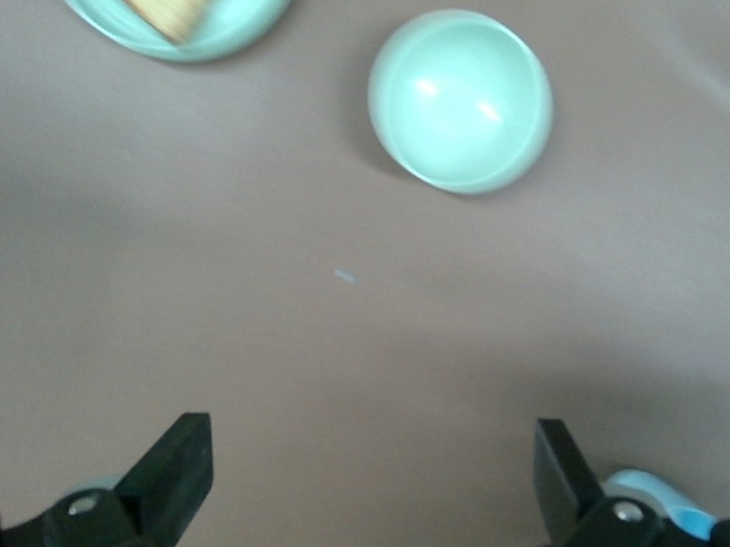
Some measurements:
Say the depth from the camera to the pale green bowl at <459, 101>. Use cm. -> approx. 47.4 cm
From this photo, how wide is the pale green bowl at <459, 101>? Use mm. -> approx. 161 mm
